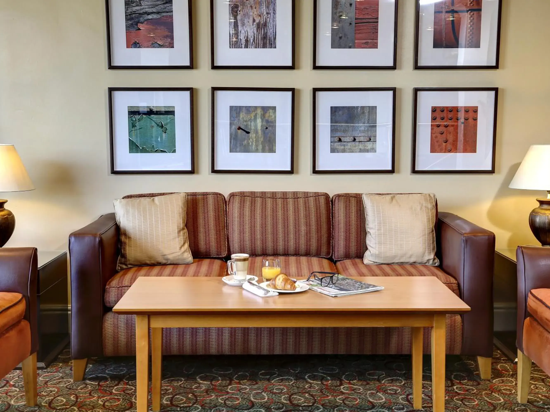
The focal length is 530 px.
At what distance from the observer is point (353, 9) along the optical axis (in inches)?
138

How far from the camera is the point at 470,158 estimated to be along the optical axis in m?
3.62

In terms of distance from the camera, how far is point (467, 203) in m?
3.67

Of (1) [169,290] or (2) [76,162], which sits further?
(2) [76,162]

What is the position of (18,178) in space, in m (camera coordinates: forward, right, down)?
(3.09, -1.50, -0.16)

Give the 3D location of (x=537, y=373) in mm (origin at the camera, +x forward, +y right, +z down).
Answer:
(2780, 1382, 886)

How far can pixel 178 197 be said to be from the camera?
3.22 m

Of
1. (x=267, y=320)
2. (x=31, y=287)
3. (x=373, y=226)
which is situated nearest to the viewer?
(x=267, y=320)

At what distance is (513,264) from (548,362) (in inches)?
35.8

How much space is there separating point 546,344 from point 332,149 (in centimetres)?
186

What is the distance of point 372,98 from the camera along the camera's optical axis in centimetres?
358

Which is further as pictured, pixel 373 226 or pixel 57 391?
pixel 373 226

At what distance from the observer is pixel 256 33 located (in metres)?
3.52

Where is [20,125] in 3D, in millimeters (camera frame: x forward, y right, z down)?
(3532, -1710, -543)

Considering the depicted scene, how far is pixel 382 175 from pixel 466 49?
3.31ft

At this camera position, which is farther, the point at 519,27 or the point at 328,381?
the point at 519,27

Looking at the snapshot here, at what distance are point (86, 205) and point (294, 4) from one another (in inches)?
76.8

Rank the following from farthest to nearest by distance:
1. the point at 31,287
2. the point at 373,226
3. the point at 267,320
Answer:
the point at 373,226
the point at 31,287
the point at 267,320

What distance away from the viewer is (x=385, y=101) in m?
3.58

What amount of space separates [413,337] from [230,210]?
4.70 feet

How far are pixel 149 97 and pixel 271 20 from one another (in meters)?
0.96

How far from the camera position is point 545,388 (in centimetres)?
259

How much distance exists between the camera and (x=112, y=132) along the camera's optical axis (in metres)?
3.55
